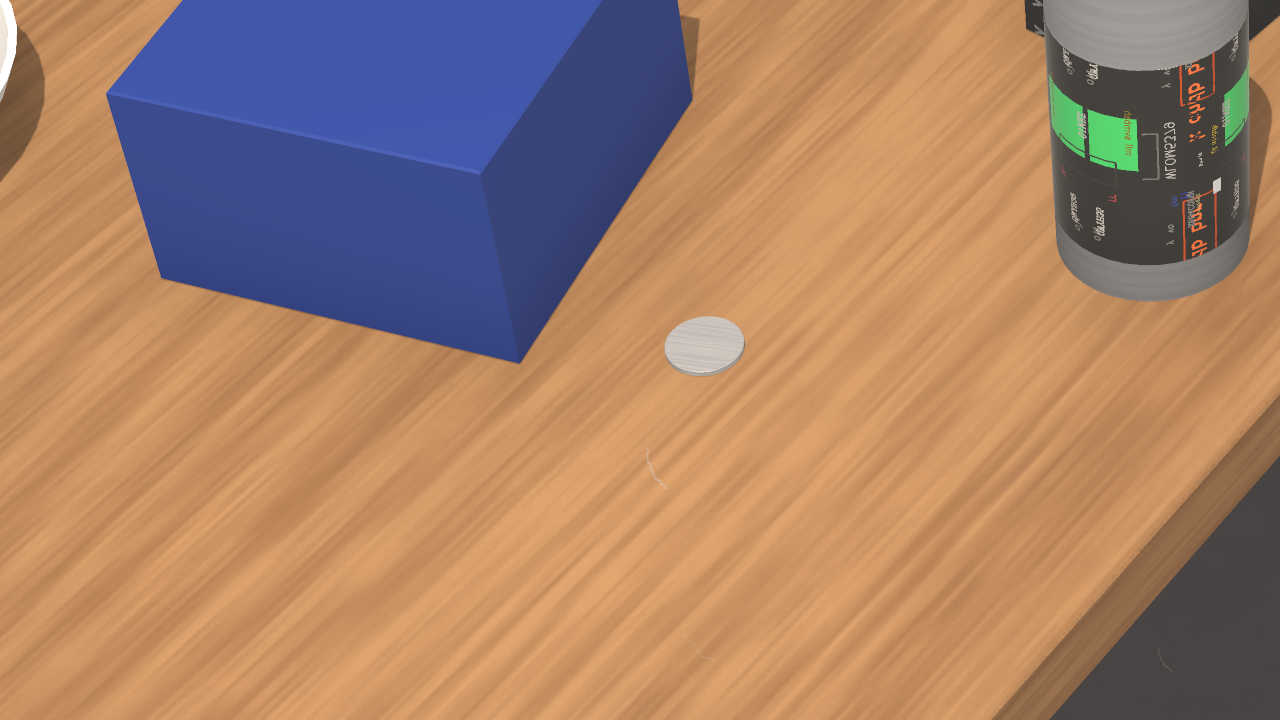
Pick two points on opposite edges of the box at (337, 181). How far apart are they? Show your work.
Physical span ≈ 16.0 cm
Edges: (132, 181), (638, 181)
Span in the image = 638 − 132 = 506 px
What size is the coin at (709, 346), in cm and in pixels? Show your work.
Physical span ≈ 2.4 cm
Edges: (665, 346), (744, 346)
Span in the image = 744 − 665 = 79 px
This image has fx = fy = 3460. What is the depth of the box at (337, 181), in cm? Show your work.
Distance = focal length × physical span ÷ span in the image = 3460 × 16.0 ÷ 506 = 109.4 cm
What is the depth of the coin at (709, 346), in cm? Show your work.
Distance = focal length × physical span ÷ span in the image = 3460 × 2.4 ÷ 79 = 105.1 cm
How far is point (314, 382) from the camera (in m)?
1.06
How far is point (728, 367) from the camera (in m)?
1.04
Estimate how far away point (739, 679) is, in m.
0.96
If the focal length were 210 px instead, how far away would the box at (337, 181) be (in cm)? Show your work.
Distance = focal length × physical span ÷ span in the image = 210 × 16.0 ÷ 506 = 6.6 cm
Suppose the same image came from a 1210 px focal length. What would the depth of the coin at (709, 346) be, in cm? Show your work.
Distance = focal length × physical span ÷ span in the image = 1210 × 2.4 ÷ 79 = 36.8 cm
